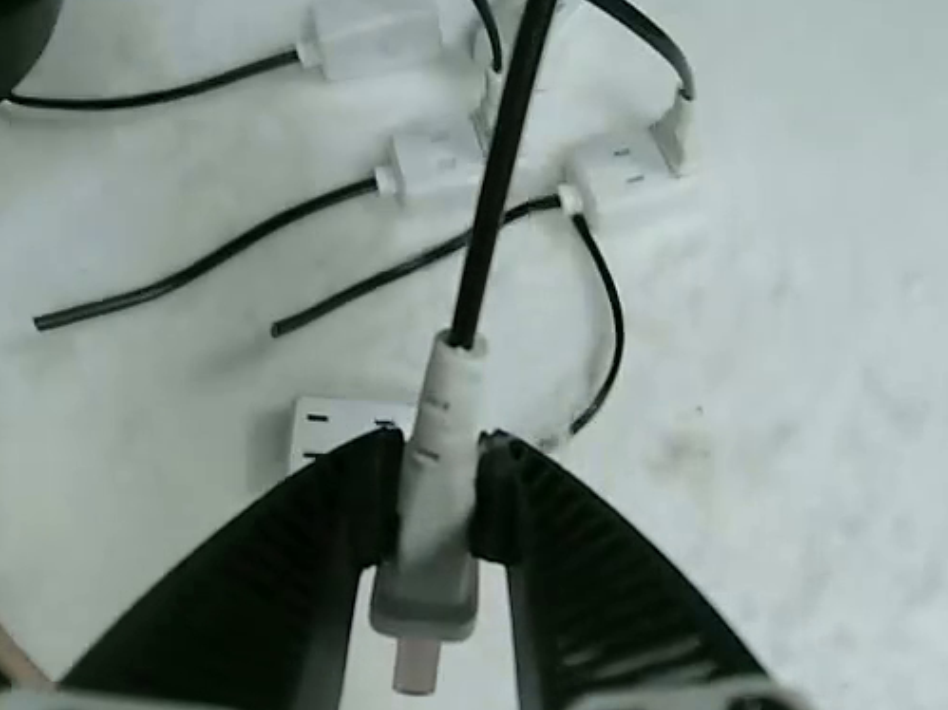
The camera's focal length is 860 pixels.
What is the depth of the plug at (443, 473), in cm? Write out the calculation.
Real span ≈ 5.5 cm
Endpoints: (411, 694), (461, 350)
Span in pixels = √((461 − 411)² + (694 − 350)²) = 348 px
Distance from the camera = focal length × real span ÷ span in pixels = 860 × 5.5 ÷ 348 = 13.6 cm
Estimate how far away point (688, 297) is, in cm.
31.3
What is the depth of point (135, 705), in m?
0.076
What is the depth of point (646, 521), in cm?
28.1
